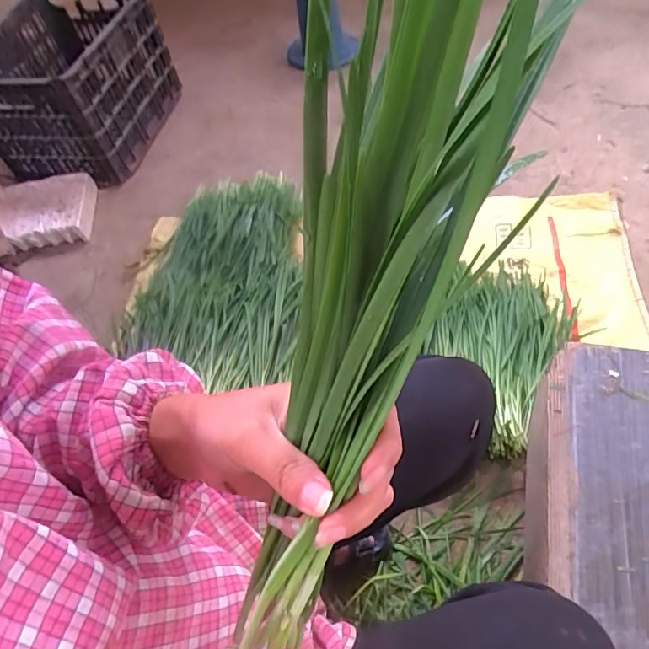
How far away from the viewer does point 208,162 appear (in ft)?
4.783

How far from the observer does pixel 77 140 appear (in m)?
1.345

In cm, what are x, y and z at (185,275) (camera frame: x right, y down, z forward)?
(-29.0, -10.2, 110.7)

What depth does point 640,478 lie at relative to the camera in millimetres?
488

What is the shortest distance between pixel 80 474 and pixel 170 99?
5.463ft

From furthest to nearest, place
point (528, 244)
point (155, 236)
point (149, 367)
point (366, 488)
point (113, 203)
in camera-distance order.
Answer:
point (113, 203) → point (155, 236) → point (528, 244) → point (149, 367) → point (366, 488)

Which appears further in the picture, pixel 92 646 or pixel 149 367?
pixel 149 367

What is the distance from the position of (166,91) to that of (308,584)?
1793mm

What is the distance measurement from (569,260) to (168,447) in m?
1.008

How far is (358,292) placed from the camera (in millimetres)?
182

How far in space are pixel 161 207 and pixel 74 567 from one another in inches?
47.90

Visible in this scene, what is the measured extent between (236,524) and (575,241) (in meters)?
0.990

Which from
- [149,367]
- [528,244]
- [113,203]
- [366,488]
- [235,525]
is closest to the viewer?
[366,488]

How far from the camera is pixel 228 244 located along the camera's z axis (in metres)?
1.180

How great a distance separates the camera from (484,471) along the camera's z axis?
2.598 ft

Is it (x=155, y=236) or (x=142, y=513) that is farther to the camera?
(x=155, y=236)

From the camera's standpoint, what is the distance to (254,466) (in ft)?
0.666

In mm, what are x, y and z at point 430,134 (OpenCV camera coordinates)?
(33, -58, 157)

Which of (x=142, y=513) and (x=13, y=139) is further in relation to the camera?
(x=13, y=139)

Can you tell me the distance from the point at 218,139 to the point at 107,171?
374 mm

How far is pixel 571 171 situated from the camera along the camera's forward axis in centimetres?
124.4

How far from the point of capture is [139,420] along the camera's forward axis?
0.268 m

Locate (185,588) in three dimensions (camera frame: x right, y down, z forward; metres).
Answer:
(-0.090, 0.172, 0.329)
